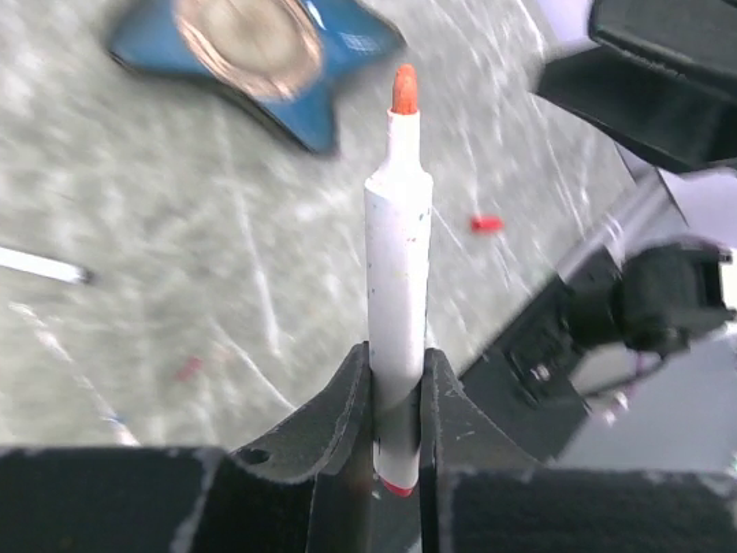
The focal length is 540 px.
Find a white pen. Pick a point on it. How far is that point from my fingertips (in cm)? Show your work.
Where the fingertips would meet: pixel (404, 360), depth ~ 14.9 cm
White pen: pixel (398, 252), depth ~ 10.1 cm
Ahead = object depth - fingertip depth = 10.1 - 14.9 = -4.8 cm
Right of the fingertips ~ 0.1 cm
Down from the fingertips ~ -2.6 cm
Straight-line distance = sqrt(ahead**2 + right**2 + down**2) = sqrt((-4.8)**2 + 0.1**2 + (-2.6)**2) = 5.5 cm
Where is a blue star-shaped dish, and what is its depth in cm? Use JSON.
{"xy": [250, 40], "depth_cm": 38.3}
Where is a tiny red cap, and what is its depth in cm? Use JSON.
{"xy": [486, 221], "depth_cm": 49.2}
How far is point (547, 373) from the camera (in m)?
0.489
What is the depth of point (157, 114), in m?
0.343
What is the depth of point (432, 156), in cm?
47.6
